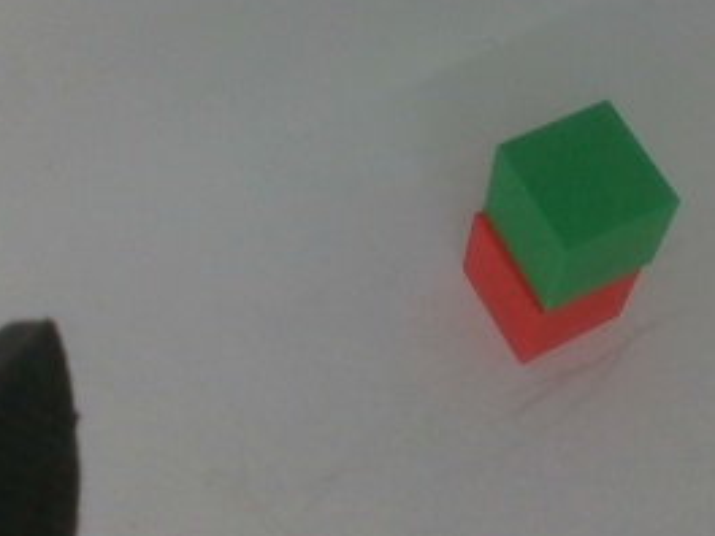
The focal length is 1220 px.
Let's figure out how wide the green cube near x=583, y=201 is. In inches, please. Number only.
2.6

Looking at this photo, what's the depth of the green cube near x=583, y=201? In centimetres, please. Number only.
43.6

